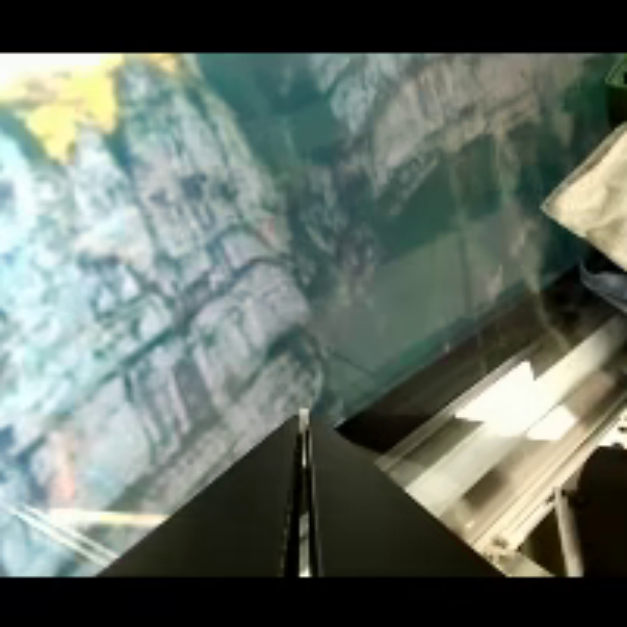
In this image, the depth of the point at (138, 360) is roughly 40.3 cm.
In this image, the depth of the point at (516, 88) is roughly 64.0 cm.
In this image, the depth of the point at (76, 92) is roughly 36.8 cm.
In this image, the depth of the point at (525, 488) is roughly 67.9 cm.
